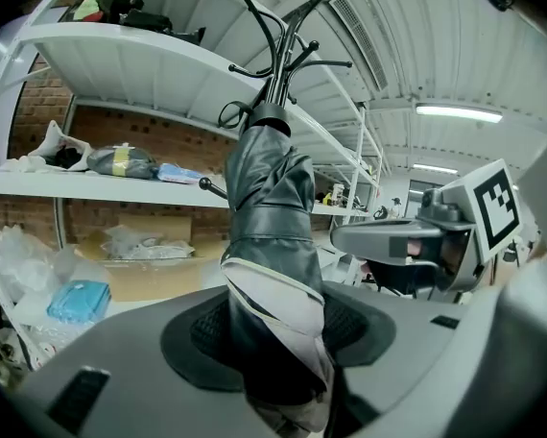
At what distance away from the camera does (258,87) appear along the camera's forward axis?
38.7 centimetres

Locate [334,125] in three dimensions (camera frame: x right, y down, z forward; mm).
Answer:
(618, -945, 1240)

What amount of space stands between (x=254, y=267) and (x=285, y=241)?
2.5 centimetres

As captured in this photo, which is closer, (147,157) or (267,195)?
(267,195)

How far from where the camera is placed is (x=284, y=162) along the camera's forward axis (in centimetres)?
9.8

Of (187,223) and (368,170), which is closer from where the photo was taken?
(187,223)

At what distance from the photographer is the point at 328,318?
8.2cm

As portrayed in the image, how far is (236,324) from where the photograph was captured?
0.269 feet

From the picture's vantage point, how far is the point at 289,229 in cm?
9.3

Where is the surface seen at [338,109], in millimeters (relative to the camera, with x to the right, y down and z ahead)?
(541, -905, 966)

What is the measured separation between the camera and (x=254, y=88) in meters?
0.390

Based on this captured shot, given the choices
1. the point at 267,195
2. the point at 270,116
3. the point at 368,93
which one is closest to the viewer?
the point at 267,195

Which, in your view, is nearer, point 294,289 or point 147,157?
point 294,289

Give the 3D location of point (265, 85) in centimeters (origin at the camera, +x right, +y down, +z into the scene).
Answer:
(-2.1, -33.5, 28.5)

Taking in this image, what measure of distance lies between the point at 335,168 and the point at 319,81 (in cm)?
85.0

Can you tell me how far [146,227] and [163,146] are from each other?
56.2cm

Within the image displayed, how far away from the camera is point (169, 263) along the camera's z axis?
390 mm

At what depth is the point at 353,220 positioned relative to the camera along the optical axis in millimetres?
2091

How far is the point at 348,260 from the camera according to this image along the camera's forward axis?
226.3 centimetres

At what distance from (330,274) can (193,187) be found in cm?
136.0

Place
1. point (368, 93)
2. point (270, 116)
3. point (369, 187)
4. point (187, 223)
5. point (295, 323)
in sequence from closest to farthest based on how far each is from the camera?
point (295, 323) → point (270, 116) → point (187, 223) → point (368, 93) → point (369, 187)

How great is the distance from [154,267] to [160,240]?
0.576 ft

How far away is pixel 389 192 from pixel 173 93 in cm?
569.8
